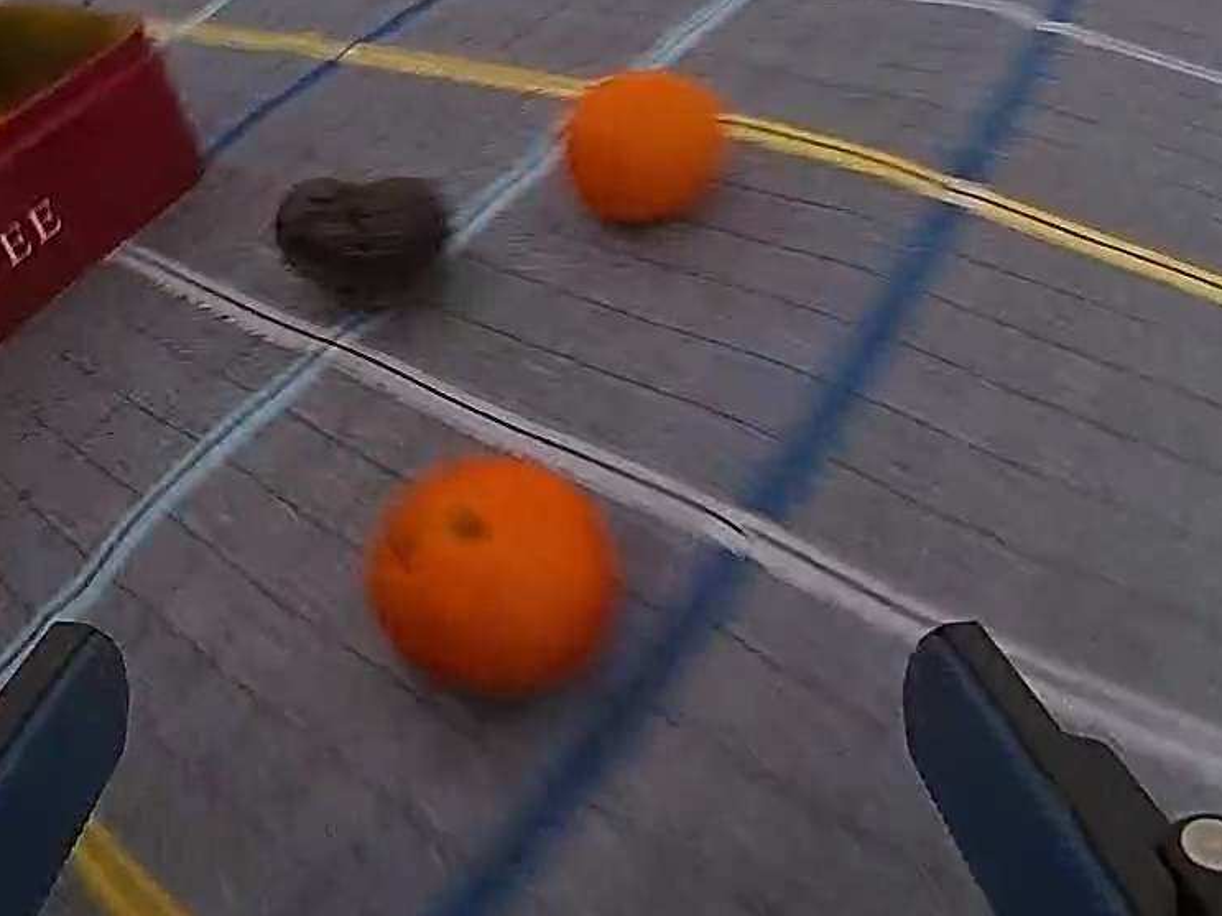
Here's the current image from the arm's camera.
**Question:** I'm about to grab the orange at (489, 564). How wide is it? Tell me briefly.
**Answer:** 1.4 inches, roughly.

**Question:** How far is the orange at (489, 564) from me, looking through this camera? Tell me briefly.
**Answer:** Somewhere near 5.6 inches.

